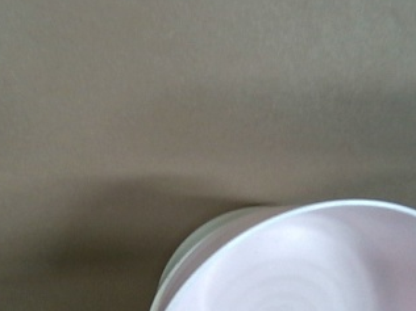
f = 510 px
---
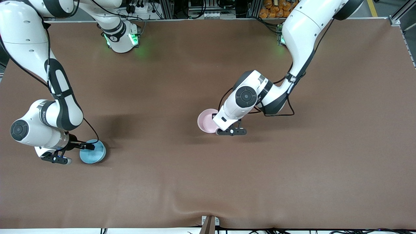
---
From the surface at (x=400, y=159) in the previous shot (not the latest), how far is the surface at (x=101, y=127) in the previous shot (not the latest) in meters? 0.139
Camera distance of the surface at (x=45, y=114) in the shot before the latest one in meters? 0.211
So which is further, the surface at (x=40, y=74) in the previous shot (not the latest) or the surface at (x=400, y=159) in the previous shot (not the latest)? surface at (x=400, y=159) in the previous shot (not the latest)
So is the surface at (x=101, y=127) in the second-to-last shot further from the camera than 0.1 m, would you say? yes
